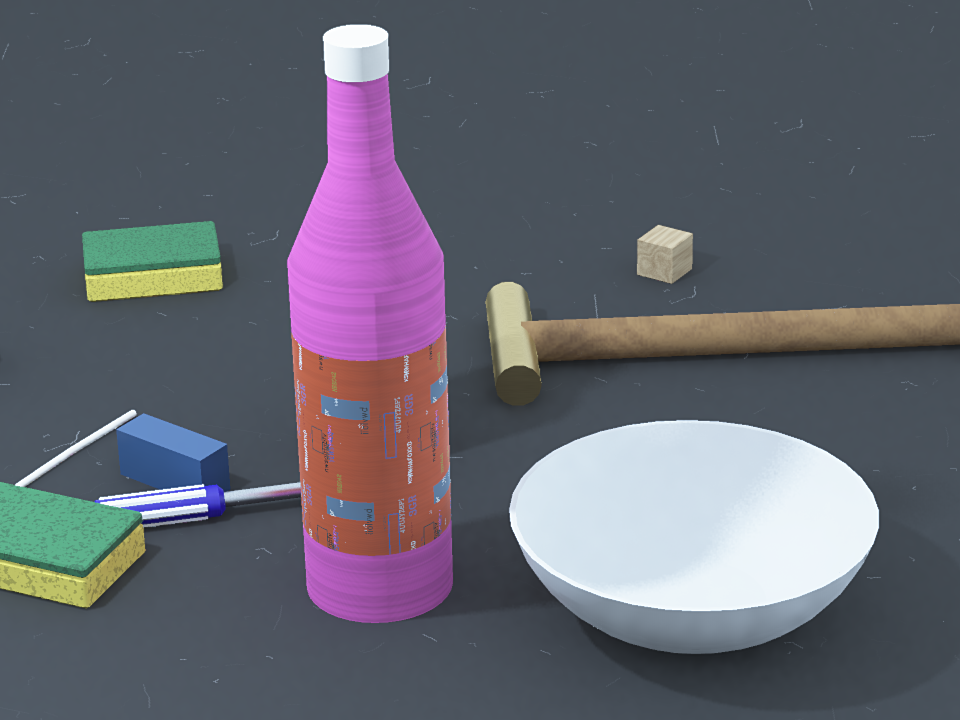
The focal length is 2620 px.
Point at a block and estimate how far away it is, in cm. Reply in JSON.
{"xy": [664, 254], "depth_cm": 165.9}
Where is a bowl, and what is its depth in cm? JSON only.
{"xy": [693, 532], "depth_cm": 138.2}
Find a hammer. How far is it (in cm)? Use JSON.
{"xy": [693, 335], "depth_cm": 156.2}
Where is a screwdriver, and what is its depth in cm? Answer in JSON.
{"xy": [195, 502], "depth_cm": 141.1}
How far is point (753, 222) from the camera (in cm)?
174.6
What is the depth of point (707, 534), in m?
1.380
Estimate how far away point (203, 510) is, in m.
1.412
